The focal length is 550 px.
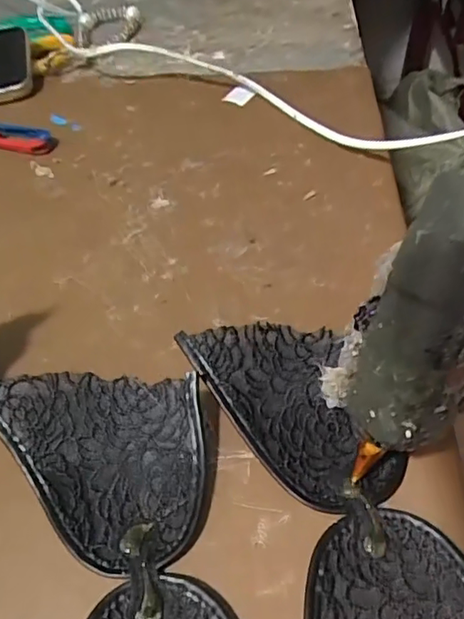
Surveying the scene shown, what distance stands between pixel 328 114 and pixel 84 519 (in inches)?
15.10

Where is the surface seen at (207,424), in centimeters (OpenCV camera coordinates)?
(-1.2, 5.8, 26.5)

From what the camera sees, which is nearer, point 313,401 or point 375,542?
point 375,542

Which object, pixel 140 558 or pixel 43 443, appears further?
pixel 43 443

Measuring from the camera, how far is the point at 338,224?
0.355 metres

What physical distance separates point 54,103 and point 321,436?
1.188ft

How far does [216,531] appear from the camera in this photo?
0.231 m

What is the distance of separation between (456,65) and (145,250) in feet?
3.715

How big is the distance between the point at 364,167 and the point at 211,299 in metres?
0.157

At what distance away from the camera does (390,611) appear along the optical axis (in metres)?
0.207

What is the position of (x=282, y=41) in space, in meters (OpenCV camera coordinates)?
(0.044, -0.231, 0.514)

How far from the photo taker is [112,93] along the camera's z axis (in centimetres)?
48.0

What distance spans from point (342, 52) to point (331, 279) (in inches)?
9.93

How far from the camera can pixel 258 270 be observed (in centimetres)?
33.8

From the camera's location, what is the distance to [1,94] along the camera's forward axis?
46.4 cm

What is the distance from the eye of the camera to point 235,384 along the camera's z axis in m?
0.266

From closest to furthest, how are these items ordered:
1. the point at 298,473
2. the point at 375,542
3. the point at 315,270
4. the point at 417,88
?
1. the point at 375,542
2. the point at 298,473
3. the point at 315,270
4. the point at 417,88

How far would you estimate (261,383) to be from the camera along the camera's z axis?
268 millimetres

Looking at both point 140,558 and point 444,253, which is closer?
point 444,253

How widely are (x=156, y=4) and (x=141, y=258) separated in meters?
0.352

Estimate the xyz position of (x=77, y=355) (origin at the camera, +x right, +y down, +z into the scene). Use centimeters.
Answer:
(-8.7, 2.7, 30.5)

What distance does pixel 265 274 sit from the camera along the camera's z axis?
0.335 metres

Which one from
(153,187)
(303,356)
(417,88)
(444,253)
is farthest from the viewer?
(417,88)
